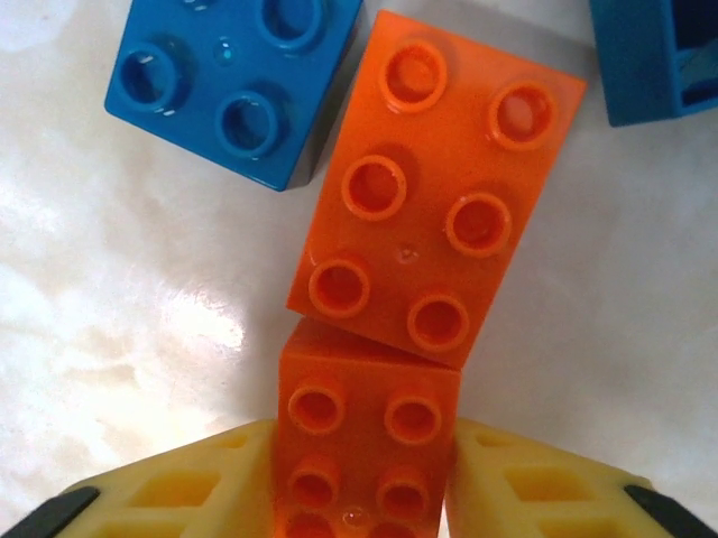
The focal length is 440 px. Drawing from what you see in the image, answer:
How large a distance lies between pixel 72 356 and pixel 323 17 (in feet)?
0.300

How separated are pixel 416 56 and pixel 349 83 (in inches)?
0.79

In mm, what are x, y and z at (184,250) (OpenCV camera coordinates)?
(-37, -5, 92)

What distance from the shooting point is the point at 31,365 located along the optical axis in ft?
0.336

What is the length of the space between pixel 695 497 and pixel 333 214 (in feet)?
0.334

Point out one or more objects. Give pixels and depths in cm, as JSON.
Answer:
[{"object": "orange brick", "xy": [365, 443], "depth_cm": 7.7}]

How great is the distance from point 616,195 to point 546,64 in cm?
2.8

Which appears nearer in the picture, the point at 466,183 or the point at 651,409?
the point at 466,183

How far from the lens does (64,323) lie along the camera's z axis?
0.099 m

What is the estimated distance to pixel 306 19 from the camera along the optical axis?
6.3cm

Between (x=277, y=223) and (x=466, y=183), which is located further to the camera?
(x=277, y=223)

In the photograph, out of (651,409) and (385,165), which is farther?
(651,409)

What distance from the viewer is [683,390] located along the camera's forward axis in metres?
0.091

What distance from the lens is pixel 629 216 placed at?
83mm

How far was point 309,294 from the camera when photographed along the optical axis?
0.071 metres

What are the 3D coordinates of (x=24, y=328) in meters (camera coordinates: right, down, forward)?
(-0.077, 0.013, 0.100)

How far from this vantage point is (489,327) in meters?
0.091

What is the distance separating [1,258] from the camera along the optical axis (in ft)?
0.316
